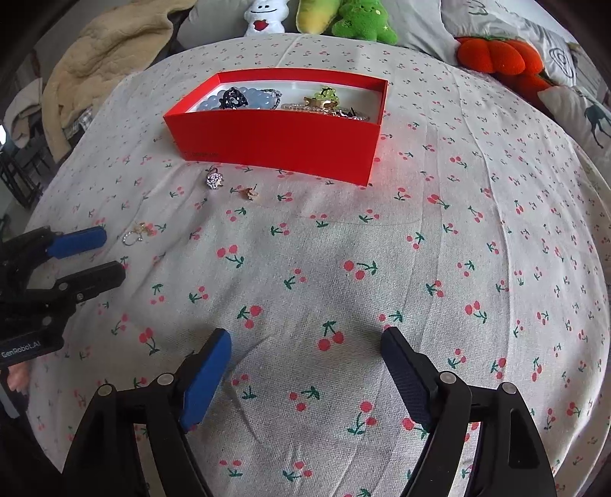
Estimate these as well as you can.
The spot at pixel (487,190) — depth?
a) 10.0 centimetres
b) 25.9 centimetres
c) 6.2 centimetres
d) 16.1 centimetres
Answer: d) 16.1 centimetres
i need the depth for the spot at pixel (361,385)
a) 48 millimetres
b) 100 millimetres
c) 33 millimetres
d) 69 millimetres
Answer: b) 100 millimetres
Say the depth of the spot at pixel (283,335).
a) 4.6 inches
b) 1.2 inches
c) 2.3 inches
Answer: a) 4.6 inches
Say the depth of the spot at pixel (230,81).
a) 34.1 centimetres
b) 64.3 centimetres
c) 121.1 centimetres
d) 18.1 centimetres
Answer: d) 18.1 centimetres
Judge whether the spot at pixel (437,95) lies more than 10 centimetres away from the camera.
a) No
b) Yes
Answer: b) Yes
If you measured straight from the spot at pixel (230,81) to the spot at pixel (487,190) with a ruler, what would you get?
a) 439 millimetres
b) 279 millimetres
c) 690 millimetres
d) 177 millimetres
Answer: b) 279 millimetres
